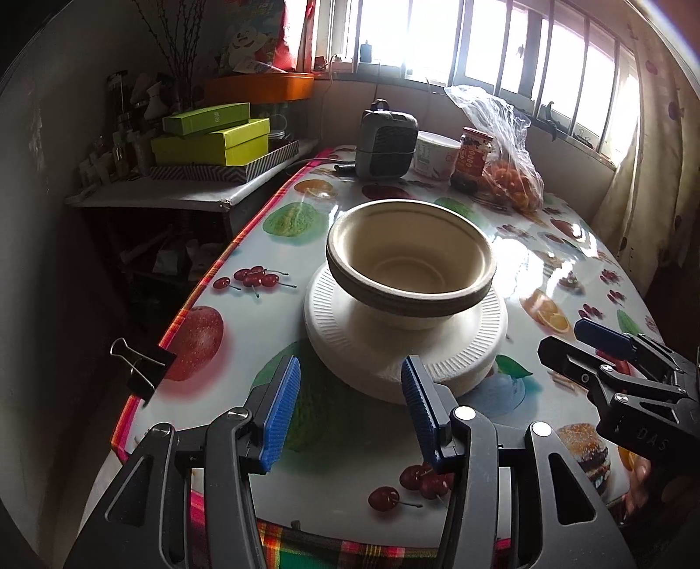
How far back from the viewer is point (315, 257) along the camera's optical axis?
0.961 ft

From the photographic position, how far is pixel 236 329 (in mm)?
217

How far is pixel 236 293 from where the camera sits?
9.63 inches

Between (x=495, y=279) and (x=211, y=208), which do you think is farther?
(x=211, y=208)

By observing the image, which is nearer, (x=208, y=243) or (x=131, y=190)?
(x=131, y=190)

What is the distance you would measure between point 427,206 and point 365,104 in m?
0.619

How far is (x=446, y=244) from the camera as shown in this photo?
23.1 centimetres

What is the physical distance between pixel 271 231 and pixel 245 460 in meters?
0.295

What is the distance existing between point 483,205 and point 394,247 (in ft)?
1.081

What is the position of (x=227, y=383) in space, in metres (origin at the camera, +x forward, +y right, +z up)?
(0.182, -0.092, -0.068)

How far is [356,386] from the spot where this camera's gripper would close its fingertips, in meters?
0.055

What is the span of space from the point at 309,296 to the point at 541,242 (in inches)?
16.62

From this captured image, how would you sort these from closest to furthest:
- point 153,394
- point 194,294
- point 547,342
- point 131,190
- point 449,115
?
point 547,342 < point 153,394 < point 194,294 < point 131,190 < point 449,115

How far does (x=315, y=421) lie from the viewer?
0.169 meters

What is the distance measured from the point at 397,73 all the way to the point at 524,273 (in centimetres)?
65.9

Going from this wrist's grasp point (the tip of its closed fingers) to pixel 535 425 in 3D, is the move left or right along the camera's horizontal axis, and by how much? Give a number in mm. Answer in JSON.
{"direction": "right", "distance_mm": 58}

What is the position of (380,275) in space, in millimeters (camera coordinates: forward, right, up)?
(237, 28, 16)

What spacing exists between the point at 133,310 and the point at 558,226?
53.25 inches

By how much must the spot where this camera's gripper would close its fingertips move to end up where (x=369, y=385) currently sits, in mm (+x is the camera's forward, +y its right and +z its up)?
(42, 14, -27)

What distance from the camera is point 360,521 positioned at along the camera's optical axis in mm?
120

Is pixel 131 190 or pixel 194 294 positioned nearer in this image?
pixel 194 294

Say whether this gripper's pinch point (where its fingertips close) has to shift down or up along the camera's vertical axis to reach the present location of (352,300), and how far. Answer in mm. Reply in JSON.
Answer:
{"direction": "up", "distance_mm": 29}

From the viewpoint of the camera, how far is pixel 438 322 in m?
0.197

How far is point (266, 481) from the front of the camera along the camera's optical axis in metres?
0.134

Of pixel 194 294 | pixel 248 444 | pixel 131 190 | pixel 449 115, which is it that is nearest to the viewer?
pixel 248 444

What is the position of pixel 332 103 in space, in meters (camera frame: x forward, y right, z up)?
(0.650, -0.048, 0.559)

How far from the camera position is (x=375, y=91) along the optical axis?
612 millimetres
